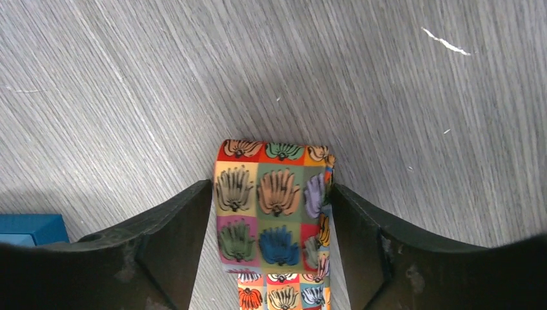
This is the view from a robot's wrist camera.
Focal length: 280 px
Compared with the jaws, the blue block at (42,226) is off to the left.
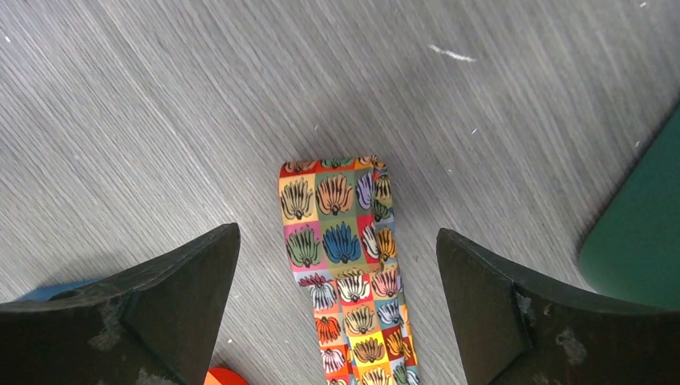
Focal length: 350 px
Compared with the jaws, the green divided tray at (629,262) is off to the right.
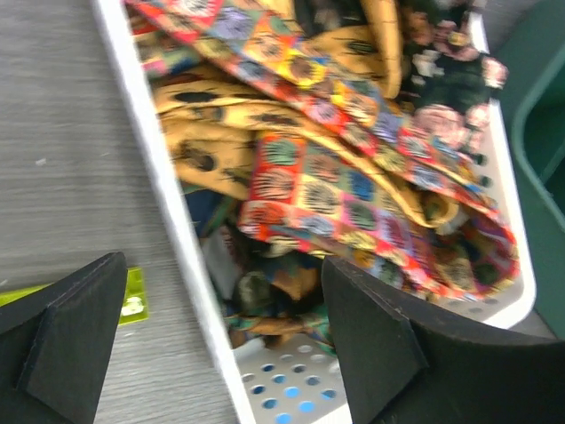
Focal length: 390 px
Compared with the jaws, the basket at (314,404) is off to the right.
